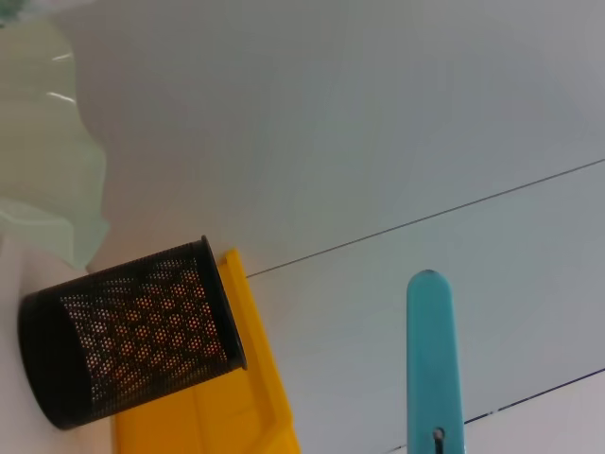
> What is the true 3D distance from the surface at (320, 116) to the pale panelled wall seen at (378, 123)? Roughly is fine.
Best guess: 5 centimetres.
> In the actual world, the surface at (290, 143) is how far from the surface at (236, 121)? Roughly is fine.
Roughly 5 centimetres.
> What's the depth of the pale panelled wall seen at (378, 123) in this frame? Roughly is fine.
Roughly 47 centimetres from the viewpoint.
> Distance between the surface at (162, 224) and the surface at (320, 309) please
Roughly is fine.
~20 centimetres
